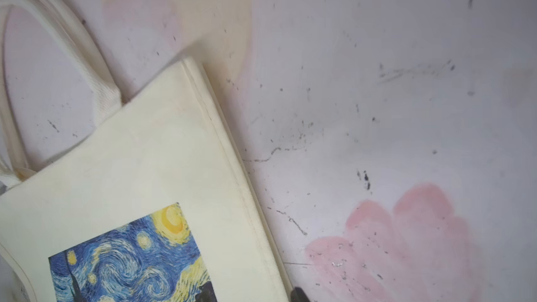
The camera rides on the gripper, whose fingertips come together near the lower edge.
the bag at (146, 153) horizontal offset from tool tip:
left by 9 cm
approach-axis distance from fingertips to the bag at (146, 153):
12 cm
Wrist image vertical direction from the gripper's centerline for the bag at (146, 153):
up
